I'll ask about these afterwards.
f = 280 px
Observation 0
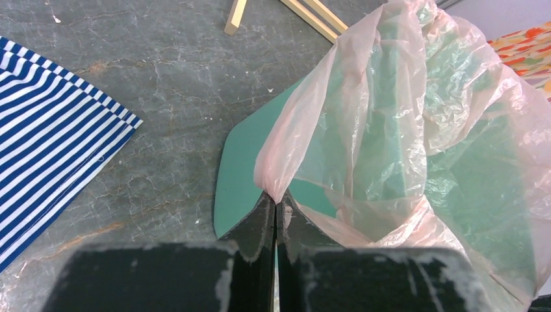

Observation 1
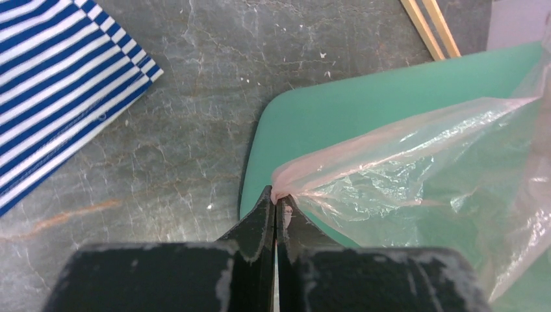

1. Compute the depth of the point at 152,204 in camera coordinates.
24.1 centimeters
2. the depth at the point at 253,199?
27.9 centimeters
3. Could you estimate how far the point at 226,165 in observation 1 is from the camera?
28.3 centimeters
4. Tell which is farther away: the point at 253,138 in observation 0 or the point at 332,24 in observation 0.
the point at 332,24 in observation 0
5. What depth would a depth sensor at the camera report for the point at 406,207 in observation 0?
16.4 centimeters
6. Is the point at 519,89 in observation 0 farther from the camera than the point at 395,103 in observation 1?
yes
